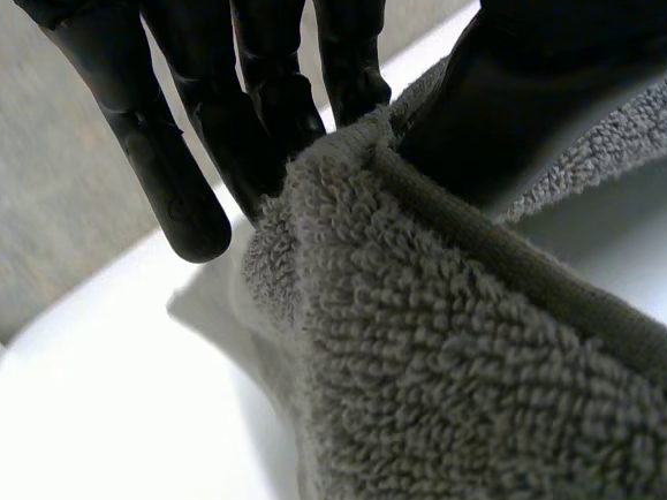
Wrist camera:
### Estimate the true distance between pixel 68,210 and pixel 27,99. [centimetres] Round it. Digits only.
14

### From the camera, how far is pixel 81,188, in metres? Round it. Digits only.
0.57

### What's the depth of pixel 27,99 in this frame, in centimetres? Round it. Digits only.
52

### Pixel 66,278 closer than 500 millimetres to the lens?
no

